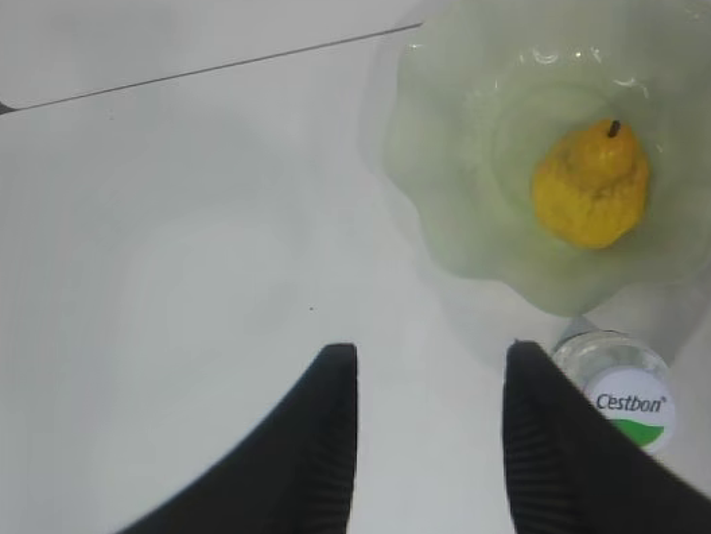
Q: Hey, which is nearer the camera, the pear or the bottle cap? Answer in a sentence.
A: The bottle cap is closer to the camera.
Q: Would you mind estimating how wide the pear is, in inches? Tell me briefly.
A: Probably around 2.8 in.
